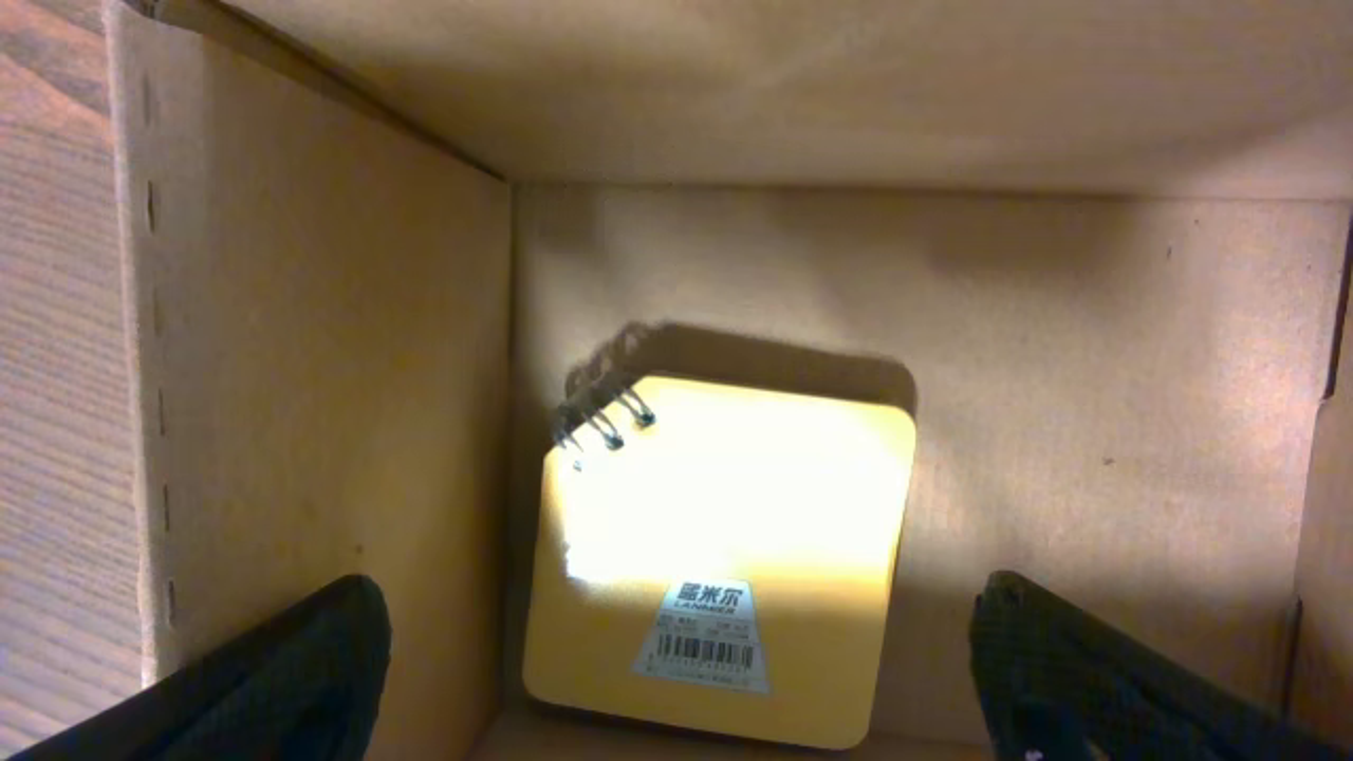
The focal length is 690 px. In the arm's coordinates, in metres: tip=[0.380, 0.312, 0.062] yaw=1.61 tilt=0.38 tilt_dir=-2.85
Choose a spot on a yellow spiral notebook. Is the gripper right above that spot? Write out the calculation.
Yellow spiral notebook: pixel (726, 487)
Spot straight below the gripper: (696, 522)
Offset right in the image ~ 0.006 m
Offset up in the image ~ 0.008 m
Image right, in the arm's axes = (cos(yaw), sin(yaw)) = (cos(1.61), sin(1.61)) = (-0.039, 0.999)
Image up, in the arm's axes = (-sin(yaw), cos(yaw)) = (-0.999, -0.039)
Move = offset right * image right + offset up * image up = 0.006 * (-0.039, 0.999) + 0.008 * (-0.999, -0.039) = (-0.008, 0.006) m
Goal = tip + move = (0.380, 0.312) + (-0.008, 0.006) = (0.372, 0.318) m
Distance to move = sqrt((-0.008)**2 + 0.006**2) = 0.010 m
Lined up (within 0.02 m)? 0.010 < 0.02, so yes
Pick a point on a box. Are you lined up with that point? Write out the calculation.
Box: pixel (975, 210)
Spot straight below the gripper: (696, 522)
Offset right in the image ~ 0.061 m
Offset up in the image ~ 0.069 m
Image right, in the arm's axes = (cos(yaw), sin(yaw)) = (cos(1.61), sin(1.61)) = (-0.039, 0.999)
Image up, in the arm's axes = (-sin(yaw), cos(yaw)) = (-0.999, -0.039)
Move = offset right * image right + offset up * image up = 0.061 * (-0.039, 0.999) + 0.069 * (-0.999, -0.039) = (-0.071, 0.058) m
Goal = tip + move = (0.380, 0.312) + (-0.071, 0.058) = (0.309, 0.370) m
Distance to move = sqrt((-0.071)**2 + 0.058**2) = 0.092 m
Lined up (within 0.02 m)? 0.092 >= 0.02, so no
